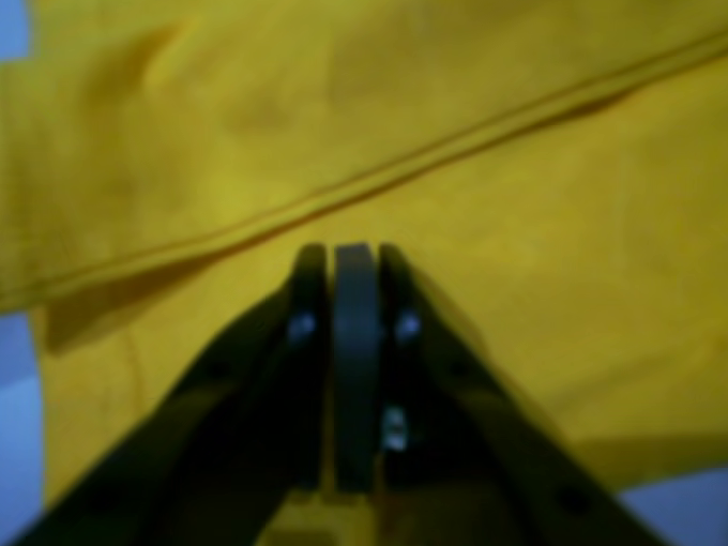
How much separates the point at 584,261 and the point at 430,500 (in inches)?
2.60

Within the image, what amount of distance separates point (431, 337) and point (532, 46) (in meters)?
0.080

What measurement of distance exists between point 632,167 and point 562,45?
0.032 meters

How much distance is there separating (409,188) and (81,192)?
0.082 m

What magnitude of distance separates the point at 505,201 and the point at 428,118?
2.6 centimetres

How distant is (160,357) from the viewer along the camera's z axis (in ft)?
0.462

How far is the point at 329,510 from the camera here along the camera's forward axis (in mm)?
123

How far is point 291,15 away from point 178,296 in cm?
7.5

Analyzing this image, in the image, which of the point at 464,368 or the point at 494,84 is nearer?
the point at 464,368

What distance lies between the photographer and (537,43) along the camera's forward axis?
0.448ft

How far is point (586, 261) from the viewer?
0.424 ft

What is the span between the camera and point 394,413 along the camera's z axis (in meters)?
0.101

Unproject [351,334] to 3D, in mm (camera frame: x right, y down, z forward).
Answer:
(-2, 10, 97)

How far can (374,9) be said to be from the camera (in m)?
0.141

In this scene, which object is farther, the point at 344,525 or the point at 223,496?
the point at 344,525

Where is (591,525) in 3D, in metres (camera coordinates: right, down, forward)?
(0.024, 0.026, 0.059)

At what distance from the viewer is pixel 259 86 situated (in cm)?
14.6

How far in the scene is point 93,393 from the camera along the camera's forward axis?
14.1 cm

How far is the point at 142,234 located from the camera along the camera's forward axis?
143 mm

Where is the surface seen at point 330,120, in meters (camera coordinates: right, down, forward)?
(-0.008, -0.036, 0.142)

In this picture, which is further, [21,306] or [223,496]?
[21,306]
